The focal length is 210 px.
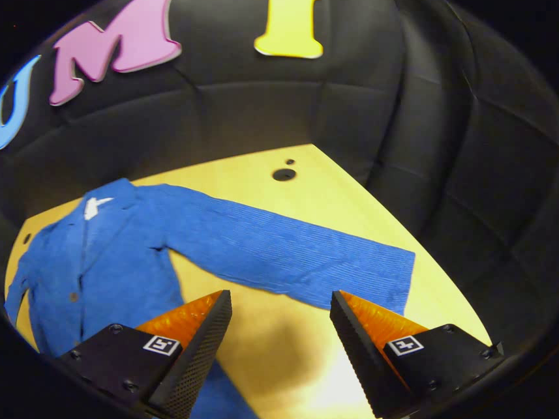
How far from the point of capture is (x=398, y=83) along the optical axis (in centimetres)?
46.9

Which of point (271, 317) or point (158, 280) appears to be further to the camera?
point (158, 280)

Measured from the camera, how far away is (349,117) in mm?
540

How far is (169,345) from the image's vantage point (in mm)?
61

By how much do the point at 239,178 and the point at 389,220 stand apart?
0.318 meters

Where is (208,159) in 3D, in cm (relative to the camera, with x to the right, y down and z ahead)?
(-18.8, -14.9, 51.7)

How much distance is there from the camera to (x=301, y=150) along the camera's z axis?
1.814ft

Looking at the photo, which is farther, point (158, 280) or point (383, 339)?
point (158, 280)

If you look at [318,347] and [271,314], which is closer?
[318,347]

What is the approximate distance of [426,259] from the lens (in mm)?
250

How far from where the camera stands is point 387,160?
65.1cm

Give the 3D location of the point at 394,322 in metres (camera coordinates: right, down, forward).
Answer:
(0.065, 0.071, 0.087)

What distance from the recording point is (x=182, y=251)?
0.930ft

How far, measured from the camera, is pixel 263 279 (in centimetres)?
25.0

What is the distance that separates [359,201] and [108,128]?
59.0cm

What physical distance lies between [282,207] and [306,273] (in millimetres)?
145

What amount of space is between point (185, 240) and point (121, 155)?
1.139 ft
